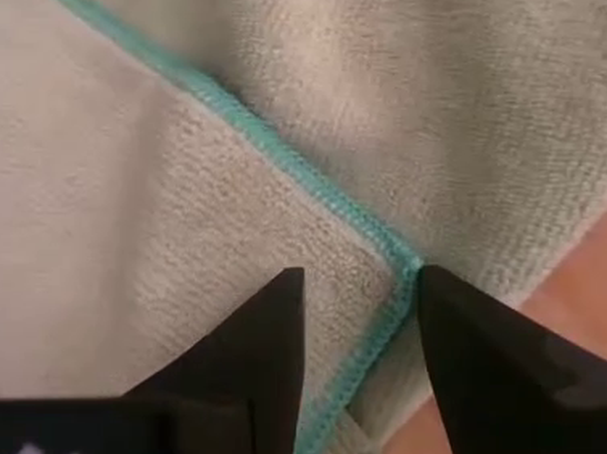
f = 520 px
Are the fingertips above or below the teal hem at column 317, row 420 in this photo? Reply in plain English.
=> The fingertips appear above the teal hem at column 317, row 420 in the photo.
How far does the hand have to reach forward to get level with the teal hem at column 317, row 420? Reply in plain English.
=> The gripper's remaining advance to be level with the teal hem at column 317, row 420 is 0.6 cm.
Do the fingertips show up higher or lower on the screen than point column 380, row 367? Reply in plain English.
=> In the image, the fingertips appear higher than point column 380, row 367.
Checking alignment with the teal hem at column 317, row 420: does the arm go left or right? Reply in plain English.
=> With respect to the fingers, the teal hem at column 317, row 420 is located on the left.
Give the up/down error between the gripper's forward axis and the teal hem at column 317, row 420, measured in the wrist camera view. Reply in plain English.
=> In the wrist camera image, the vertical offset of the teal hem at column 317, row 420 from the gripper's pointing line is 4.0 cm down.
